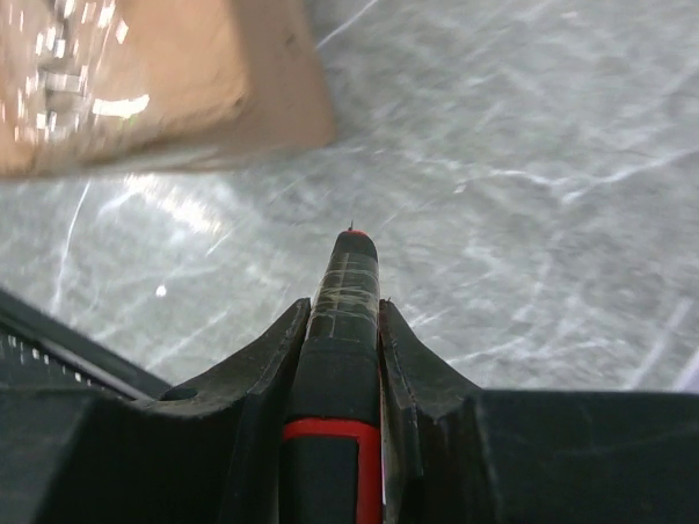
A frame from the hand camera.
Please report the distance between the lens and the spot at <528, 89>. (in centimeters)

Looks like 34.9 centimeters.

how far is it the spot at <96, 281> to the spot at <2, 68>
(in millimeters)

~281 millimeters

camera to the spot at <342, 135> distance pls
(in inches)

The camera is 14.2 inches from the spot at <342, 135>.

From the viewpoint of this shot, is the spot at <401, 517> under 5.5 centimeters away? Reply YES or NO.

NO

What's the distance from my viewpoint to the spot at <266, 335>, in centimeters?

11.3 centimeters.

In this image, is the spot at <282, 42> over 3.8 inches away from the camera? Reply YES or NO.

YES

